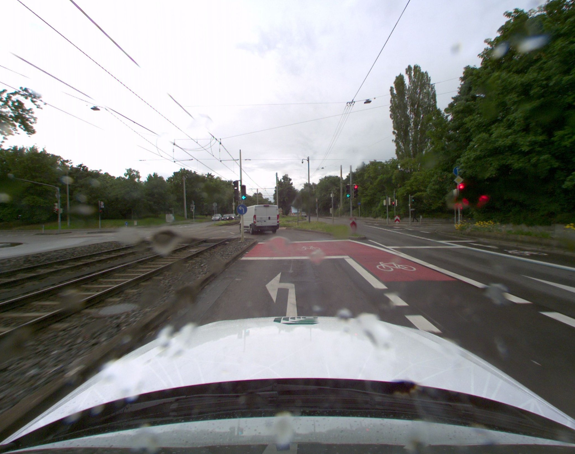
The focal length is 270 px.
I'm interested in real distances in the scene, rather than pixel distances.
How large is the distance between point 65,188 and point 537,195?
5864cm

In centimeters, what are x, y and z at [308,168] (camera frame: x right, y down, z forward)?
(254, -681, 3164)

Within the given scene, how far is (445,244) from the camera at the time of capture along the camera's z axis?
1242 cm

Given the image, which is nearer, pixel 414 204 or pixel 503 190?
pixel 503 190

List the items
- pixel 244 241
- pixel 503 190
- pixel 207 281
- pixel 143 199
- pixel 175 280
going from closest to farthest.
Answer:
pixel 207 281, pixel 175 280, pixel 244 241, pixel 503 190, pixel 143 199

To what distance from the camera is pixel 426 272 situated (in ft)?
22.1

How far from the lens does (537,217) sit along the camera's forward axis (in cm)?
1487

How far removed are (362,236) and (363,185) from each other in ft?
108

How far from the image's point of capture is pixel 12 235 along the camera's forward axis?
34.0m

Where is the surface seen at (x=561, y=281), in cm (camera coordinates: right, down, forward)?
(581, 114, 569)

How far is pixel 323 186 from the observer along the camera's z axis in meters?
74.7

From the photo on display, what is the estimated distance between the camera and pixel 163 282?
21.9 ft

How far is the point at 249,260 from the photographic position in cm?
911

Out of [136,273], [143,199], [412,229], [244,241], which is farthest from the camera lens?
[143,199]

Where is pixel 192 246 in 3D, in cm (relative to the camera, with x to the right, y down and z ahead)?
(-532, 105, 1531)

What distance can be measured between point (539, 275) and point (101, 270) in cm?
1226

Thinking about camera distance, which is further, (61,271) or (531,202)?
(531,202)

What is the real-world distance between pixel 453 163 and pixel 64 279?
2257cm

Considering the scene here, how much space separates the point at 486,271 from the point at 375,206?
37.2m

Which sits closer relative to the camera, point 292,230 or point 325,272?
point 325,272

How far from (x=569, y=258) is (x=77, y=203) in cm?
6034

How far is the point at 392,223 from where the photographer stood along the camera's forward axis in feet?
101

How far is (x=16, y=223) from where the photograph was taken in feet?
154
